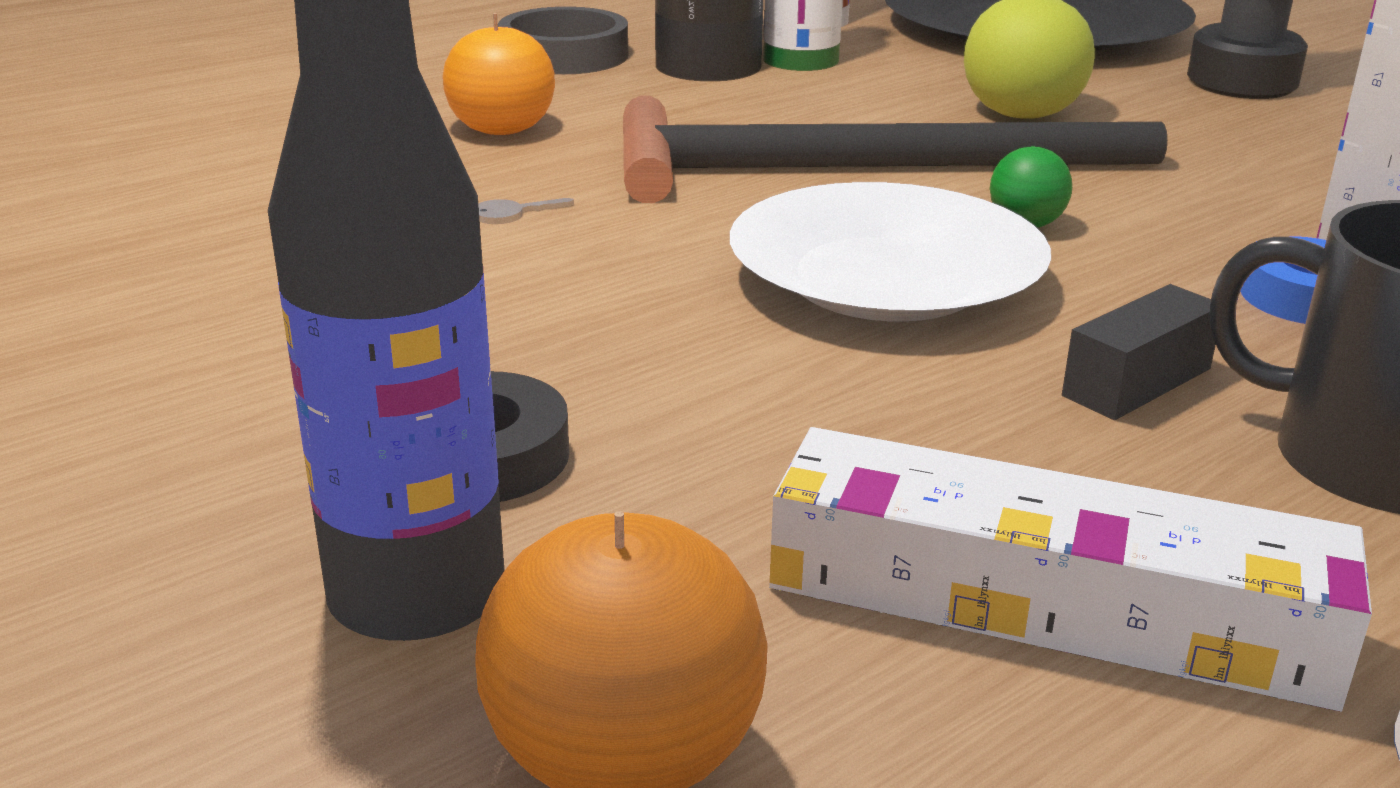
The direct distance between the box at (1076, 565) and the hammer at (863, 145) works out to 43 centimetres.
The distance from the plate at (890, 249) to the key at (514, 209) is 20 centimetres.
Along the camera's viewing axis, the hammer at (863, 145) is 82 centimetres out.
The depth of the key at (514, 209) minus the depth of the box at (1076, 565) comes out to 33 centimetres.
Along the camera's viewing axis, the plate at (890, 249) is 72 centimetres out.
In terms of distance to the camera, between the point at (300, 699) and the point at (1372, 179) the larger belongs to the point at (1372, 179).
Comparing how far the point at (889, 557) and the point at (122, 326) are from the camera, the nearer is the point at (889, 557).
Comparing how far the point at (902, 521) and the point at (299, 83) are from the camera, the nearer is the point at (299, 83).
